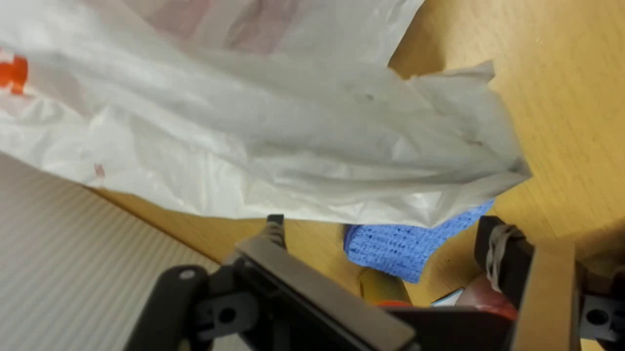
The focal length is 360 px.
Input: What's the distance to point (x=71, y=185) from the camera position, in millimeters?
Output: approximately 267 millimeters
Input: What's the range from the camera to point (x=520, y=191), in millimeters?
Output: approximately 260 millimeters
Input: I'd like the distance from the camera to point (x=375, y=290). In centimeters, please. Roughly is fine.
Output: approximately 27 centimeters
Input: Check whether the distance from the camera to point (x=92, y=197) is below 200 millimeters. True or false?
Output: false
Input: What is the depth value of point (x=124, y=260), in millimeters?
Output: approximately 252 millimeters
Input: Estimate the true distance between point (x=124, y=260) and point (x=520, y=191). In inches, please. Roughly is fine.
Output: approximately 11 inches
